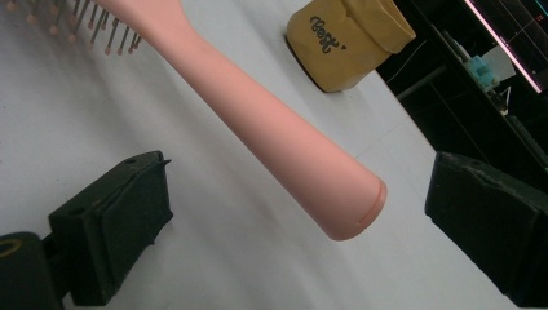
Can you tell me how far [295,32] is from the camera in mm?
235

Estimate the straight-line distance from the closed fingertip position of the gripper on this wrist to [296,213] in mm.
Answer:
40

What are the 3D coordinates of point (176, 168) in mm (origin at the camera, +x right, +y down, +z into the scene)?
(-39, 6, 113)

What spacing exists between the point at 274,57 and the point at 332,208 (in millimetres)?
155

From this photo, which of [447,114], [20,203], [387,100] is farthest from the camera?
[447,114]

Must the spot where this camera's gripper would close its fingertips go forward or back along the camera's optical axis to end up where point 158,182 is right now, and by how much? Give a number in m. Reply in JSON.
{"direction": "back", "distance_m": 0.032}

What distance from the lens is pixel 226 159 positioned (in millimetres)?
133

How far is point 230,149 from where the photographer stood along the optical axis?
138 millimetres

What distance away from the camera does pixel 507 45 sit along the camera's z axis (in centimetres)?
123.5

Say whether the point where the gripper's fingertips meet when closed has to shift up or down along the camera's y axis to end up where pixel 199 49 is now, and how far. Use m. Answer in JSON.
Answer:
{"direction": "up", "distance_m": 0.043}

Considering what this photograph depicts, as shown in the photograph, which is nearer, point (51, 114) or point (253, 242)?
point (51, 114)

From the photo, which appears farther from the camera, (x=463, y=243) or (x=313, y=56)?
(x=313, y=56)

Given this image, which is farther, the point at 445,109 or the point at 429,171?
the point at 445,109

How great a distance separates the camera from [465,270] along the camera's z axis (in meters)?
0.244

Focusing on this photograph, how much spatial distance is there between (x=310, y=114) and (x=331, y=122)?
2.5 centimetres

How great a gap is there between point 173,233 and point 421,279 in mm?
173

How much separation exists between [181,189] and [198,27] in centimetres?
11.2

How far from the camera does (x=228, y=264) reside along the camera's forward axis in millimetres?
106

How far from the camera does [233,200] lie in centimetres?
12.3

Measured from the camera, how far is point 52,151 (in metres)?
0.088

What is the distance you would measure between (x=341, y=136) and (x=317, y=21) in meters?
0.093

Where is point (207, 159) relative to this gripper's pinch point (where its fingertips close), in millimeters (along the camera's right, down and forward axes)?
(-38, -4, 13)

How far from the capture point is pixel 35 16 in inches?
4.21

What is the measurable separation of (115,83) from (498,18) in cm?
163.6

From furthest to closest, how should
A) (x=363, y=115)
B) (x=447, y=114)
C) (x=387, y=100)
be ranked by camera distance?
(x=447, y=114)
(x=387, y=100)
(x=363, y=115)

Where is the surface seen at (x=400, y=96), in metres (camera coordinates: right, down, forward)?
(0.671, -0.311, 1.487)

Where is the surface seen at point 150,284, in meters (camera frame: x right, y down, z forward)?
(-0.038, 0.040, 0.086)
